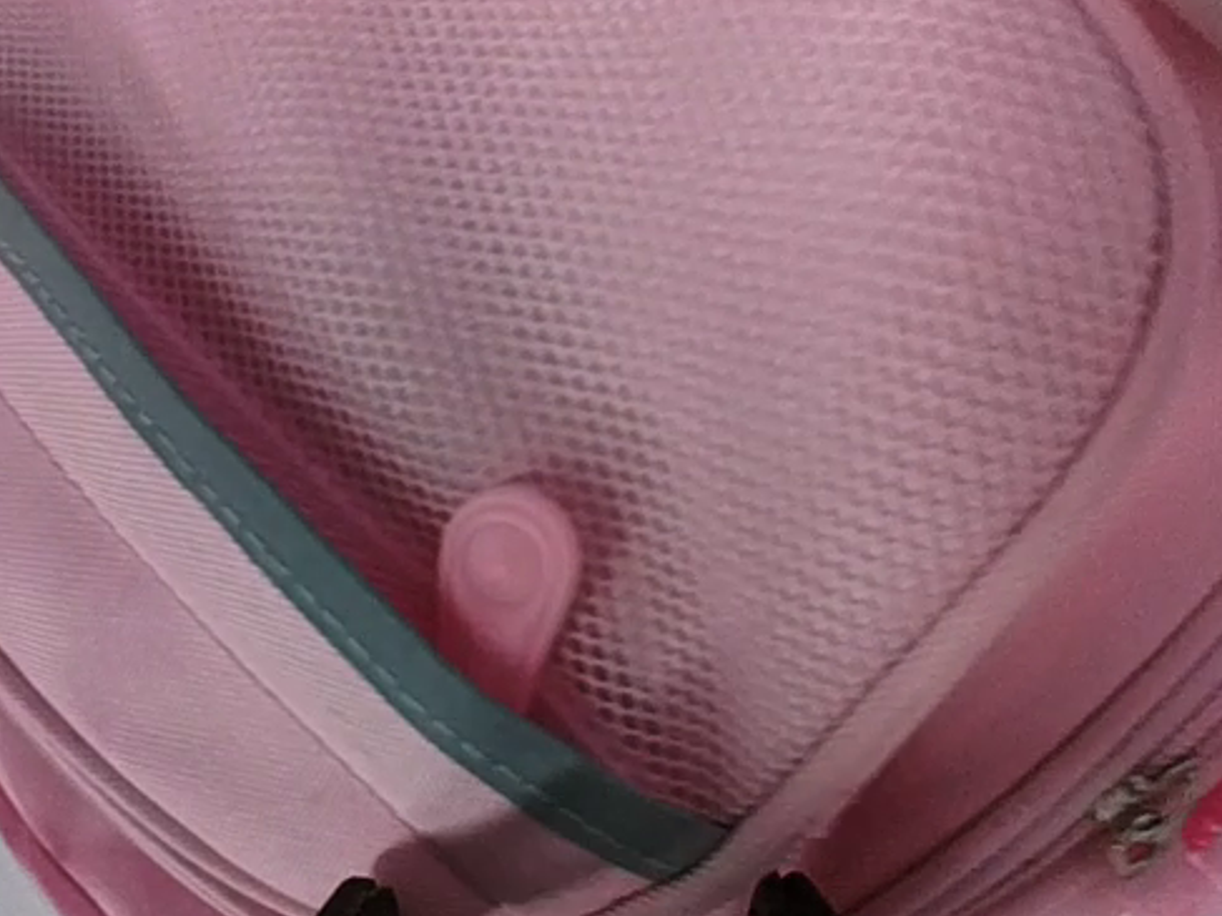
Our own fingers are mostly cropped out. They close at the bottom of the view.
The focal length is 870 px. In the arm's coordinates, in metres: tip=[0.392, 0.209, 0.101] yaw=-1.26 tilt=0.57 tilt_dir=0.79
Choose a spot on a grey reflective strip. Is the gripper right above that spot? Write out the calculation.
Grey reflective strip: pixel (631, 829)
Where the gripper would land: (600, 911)
Error right in the image ~ 0.005 m
Error up in the image ~ 0.013 m
Image right, in the arm's axes = (cos(yaw), sin(yaw)) = (cos(-1.26), sin(-1.26)) = (0.306, -0.952)
Image up, in the arm's axes = (-sin(yaw), cos(yaw)) = (0.952, 0.306)
Move = error right * image right + error up * image up = 0.005 * (0.306, -0.952) + 0.013 * (0.952, 0.306) = (0.014, -0.001) m
New position = tip + move = (0.392, 0.209) + (0.014, -0.001) = (0.406, 0.208) m
Distance to move = sqrt(0.014**2 + (-0.001)**2) = 0.014 m
Lined up (within 0.02 m)? 0.014 < 0.02, so yes
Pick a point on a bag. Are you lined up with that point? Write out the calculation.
Bag: pixel (563, 407)
Where the gripper would land: (600, 911)
Error right in the image ~ -0.001 m
Error up in the image ~ 0.058 m
Image right, in the arm's axes = (cos(yaw), sin(yaw)) = (cos(-1.26), sin(-1.26)) = (0.306, -0.952)
Image up, in the arm's axes = (-sin(yaw), cos(yaw)) = (0.952, 0.306)
Move = error right * image right + error up * image up = -0.001 * (0.306, -0.952) + 0.058 * (0.952, 0.306) = (0.055, 0.019) m
New position = tip + move = (0.392, 0.209) + (0.055, 0.019) = (0.447, 0.228) m
Distance to move = sqrt(0.055**2 + 0.019**2) = 0.058 m
Lined up (within 0.02 m)? 0.058 >= 0.02, so no
